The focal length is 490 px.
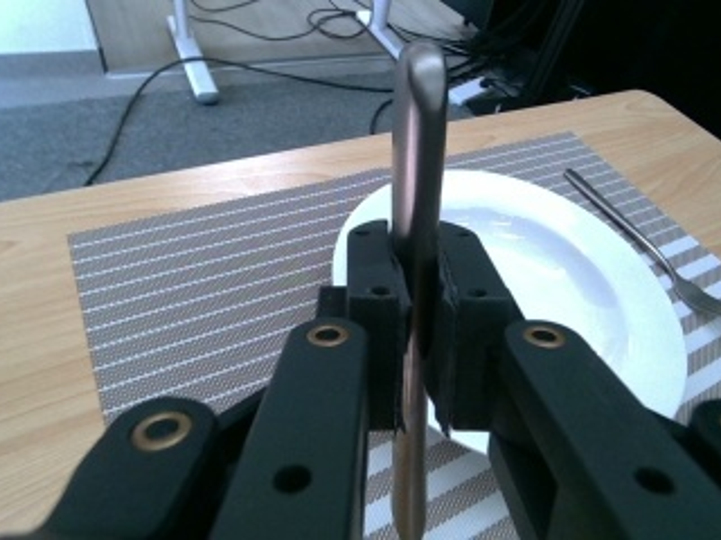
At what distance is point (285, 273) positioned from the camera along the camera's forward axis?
1.024 feet

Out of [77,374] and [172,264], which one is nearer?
[77,374]

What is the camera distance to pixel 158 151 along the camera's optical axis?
1.35m

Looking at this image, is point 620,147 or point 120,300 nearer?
point 120,300

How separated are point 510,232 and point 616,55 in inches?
54.60

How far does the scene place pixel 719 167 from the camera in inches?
18.94

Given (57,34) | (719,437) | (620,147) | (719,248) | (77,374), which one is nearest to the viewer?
(719,437)

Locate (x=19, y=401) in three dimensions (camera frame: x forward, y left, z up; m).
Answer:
(0.239, 0.164, -0.064)

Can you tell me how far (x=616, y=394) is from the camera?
61 mm

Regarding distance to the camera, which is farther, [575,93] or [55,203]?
[575,93]

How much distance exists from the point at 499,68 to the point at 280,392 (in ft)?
6.84

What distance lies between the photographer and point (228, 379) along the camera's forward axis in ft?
0.86

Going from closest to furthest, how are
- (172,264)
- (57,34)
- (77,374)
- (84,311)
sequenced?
(77,374) < (84,311) < (172,264) < (57,34)

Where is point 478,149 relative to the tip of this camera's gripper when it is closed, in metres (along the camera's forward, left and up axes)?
(0.329, -0.098, 0.104)

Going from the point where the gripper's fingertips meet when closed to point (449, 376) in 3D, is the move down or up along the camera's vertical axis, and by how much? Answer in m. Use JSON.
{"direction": "down", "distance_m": 0.023}

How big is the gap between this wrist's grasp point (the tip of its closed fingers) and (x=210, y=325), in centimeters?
19.9

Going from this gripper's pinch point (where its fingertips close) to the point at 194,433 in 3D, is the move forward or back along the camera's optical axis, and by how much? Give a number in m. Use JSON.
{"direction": "back", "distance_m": 0.048}

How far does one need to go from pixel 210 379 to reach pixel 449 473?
13.2 cm

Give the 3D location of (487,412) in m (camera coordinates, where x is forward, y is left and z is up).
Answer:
(0.084, -0.022, -0.025)

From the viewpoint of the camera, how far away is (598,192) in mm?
414

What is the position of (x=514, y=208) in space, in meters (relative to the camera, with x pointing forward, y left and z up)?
(0.342, -0.109, 0.044)

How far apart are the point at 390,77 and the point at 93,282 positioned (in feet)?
5.51

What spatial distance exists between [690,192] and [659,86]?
3.507 feet

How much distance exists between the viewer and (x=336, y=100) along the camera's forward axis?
1641mm

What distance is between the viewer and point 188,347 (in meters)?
0.27

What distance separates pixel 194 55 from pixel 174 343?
5.265 feet

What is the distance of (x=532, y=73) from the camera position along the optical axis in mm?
1549
